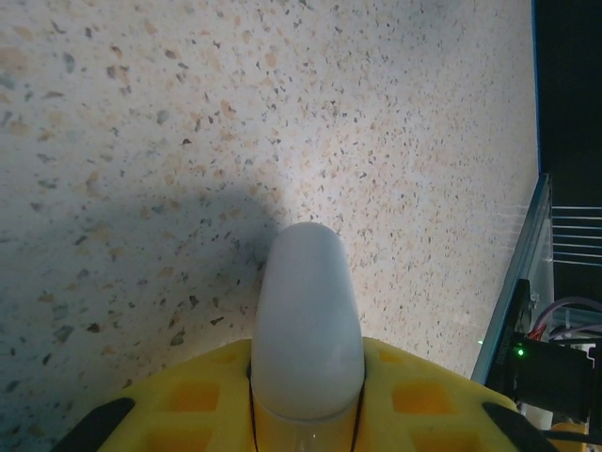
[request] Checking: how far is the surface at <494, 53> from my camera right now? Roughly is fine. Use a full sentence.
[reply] Measured from the camera, the surface at <494, 53> is 29 centimetres away.
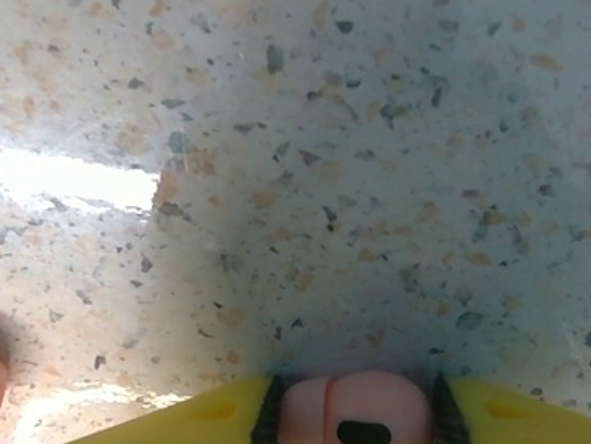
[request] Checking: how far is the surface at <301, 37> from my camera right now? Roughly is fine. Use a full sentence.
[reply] Measured from the camera, the surface at <301, 37> is 7 centimetres away.
